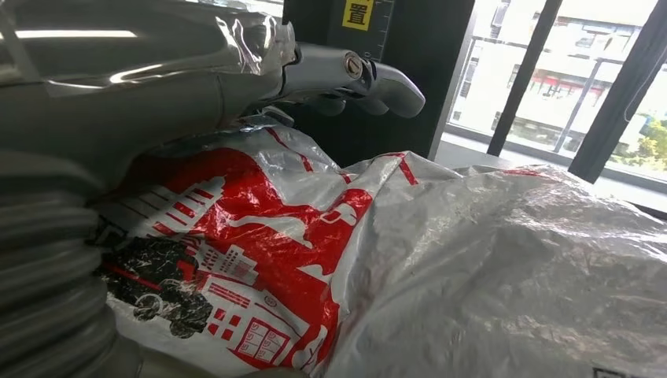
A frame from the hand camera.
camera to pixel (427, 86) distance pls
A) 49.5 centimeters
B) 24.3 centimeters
B
